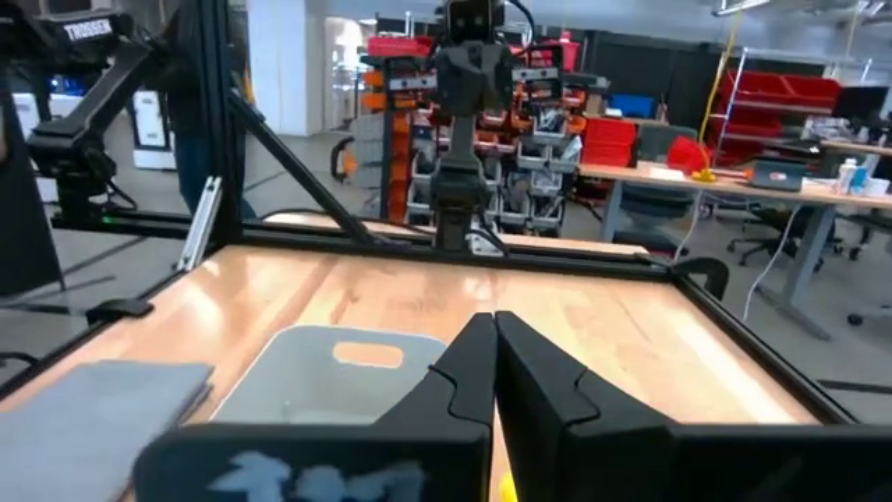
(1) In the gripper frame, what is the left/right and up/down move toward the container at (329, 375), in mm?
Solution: 109 millimetres left, 170 millimetres down
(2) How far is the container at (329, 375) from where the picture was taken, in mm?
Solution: 373 millimetres
